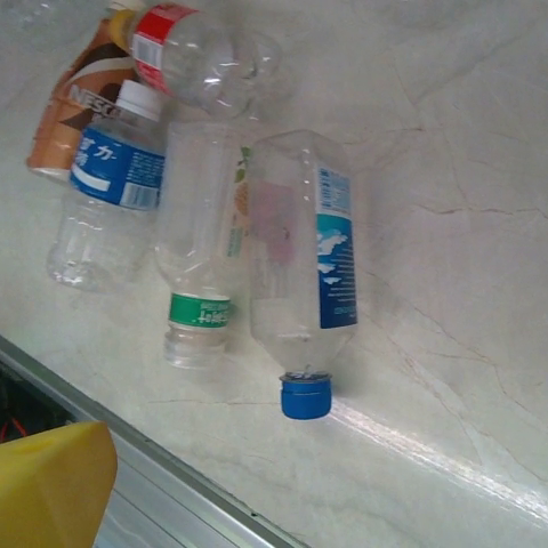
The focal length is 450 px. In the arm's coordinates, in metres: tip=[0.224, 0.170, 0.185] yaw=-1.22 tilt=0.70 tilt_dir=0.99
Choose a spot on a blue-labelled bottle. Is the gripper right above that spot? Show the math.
Blue-labelled bottle: at (304, 316)
Where the gripper would land: (477, 360)
Error right in the image ≈ -0.080 m
Error up in the image ≈ 0.026 m
Image right, in the arm's axes = (cos(yaw), sin(yaw)) = (cos(-1.22), sin(-1.22)) = (0.344, -0.939)
Image up, in the arm's axes = (-sin(yaw), cos(yaw)) = (0.939, 0.344)
Move = error right × image right + error up × image up = -0.080 × (0.344, -0.939) + 0.026 × (0.939, 0.344) = (-0.003, 0.084) m
Goal = tip + move = (0.224, 0.170) + (-0.003, 0.084) = (0.221, 0.254) m
Distance to move = √((-0.003)² + 0.084²) = 0.084 m
Lined up (within 0.02 m)? 0.084 ≥ 0.02, so no
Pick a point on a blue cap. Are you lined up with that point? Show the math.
Blue cap: at (306, 391)
Where the gripper would land: (477, 360)
Error right in the image ≈ -0.088 m
Error up in the image ≈ -0.016 m
Image right, in the arm's axes = (cos(yaw), sin(yaw)) = (cos(-1.22), sin(-1.22)) = (0.344, -0.939)
Image up, in the arm's axes = (-sin(yaw), cos(yaw)) = (0.939, 0.344)
Move = error right × image right + error up × image up = -0.088 × (0.344, -0.939) + (-0.016) × (0.939, 0.344) = (-0.045, 0.077) m
Goal = tip + move = (0.224, 0.170) + (-0.045, 0.077) = (0.179, 0.247) m
Distance to move = √((-0.045)² + 0.077²) = 0.089 m
Lined up (within 0.02 m)? 0.089 ≥ 0.02, so no
